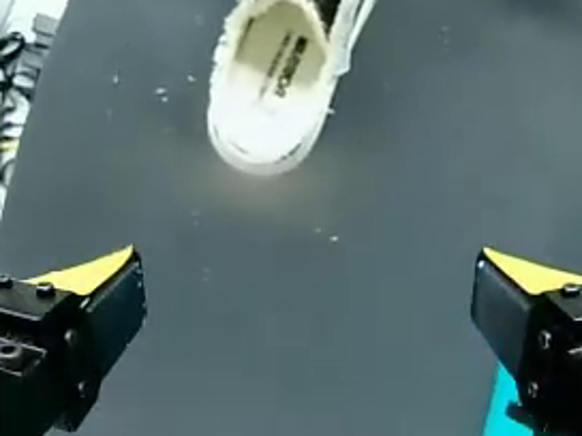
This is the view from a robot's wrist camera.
1. Is the pale insole at (x=272, y=63) nearer than 20 in to the camera or not?
Yes
2. Determine whether pixel (x=570, y=58) is positioned at a distance of less than 30 in from the camera.
Yes
3. Tell me how far into the scene pixel (x=266, y=415) sits, measured from the camera. (Unit: inches) No need to be exact.
It's roughly 13 in from the lens.
